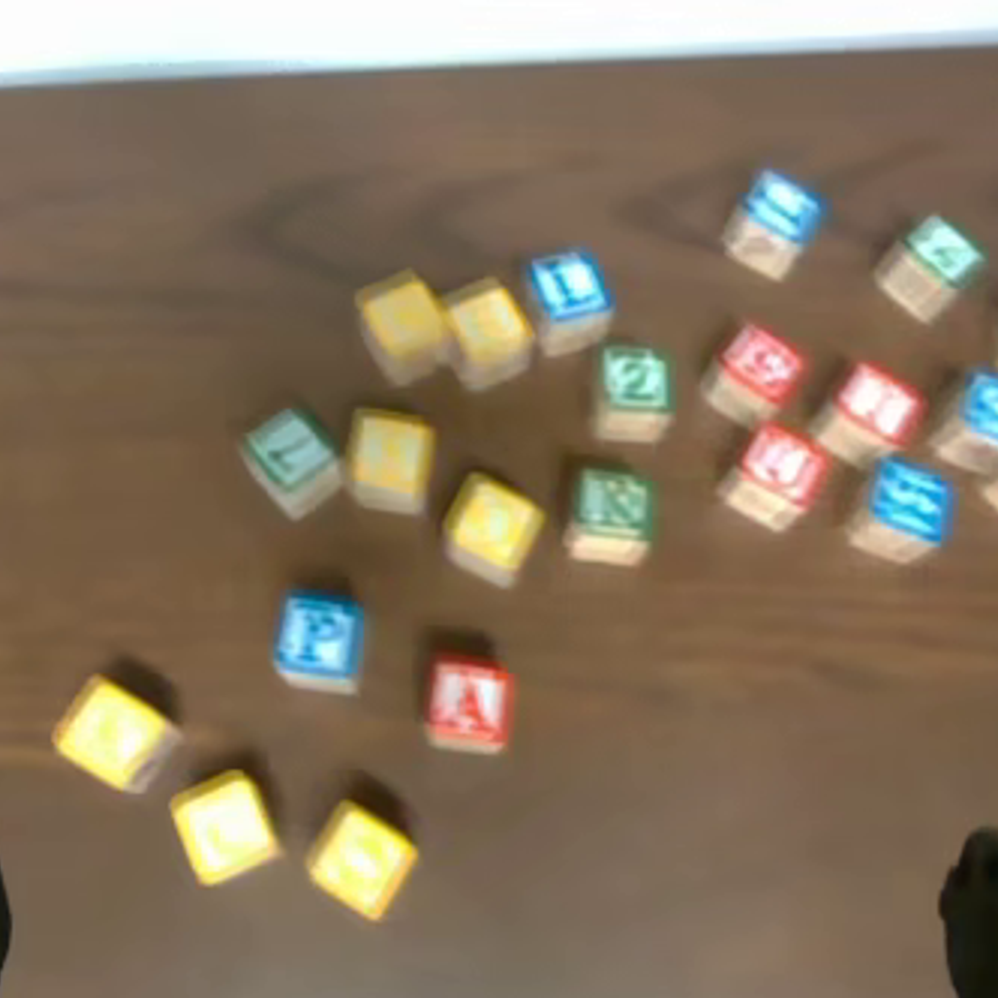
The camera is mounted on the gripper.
### By how much should the gripper move forward to bring its tips level with the yellow block at pixel (362, 858) (mm)? No need to be exact.
205

### For alignment with the yellow block at pixel (362, 858), what lateral step should the arm take (mm)? No need to be exact.
39 to the left

